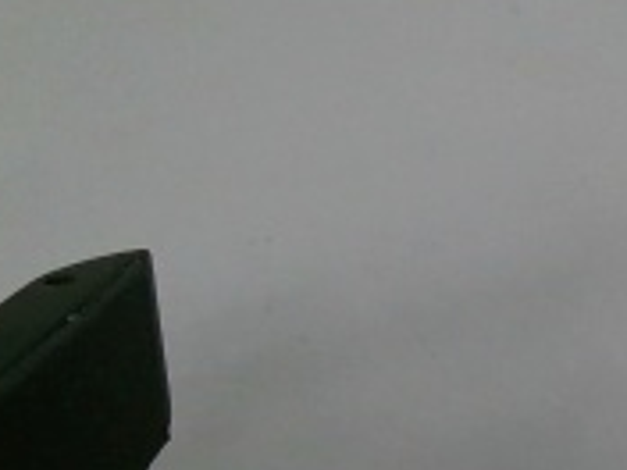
closer one? pixel x=51, y=101 / pixel x=625, y=457
Answer: pixel x=625, y=457
Any idea how far pixel x=493, y=40 is from pixel x=222, y=233? Roughly is fine.
Answer: 8 centimeters
Between pixel x=51, y=101 and pixel x=625, y=457, how far is it? Roughly is fine.
Answer: 14 centimeters
Give the 3D distance separating pixel x=354, y=190 and pixel x=211, y=201. Roughly is fine.
Answer: 3 centimeters
Checking: how far is pixel x=222, y=233 from my camera right now? Roughly is fine.
Answer: 16 centimeters
What's the distance from my viewpoint to pixel x=354, y=190? Roughly is fine.
Answer: 16 centimeters
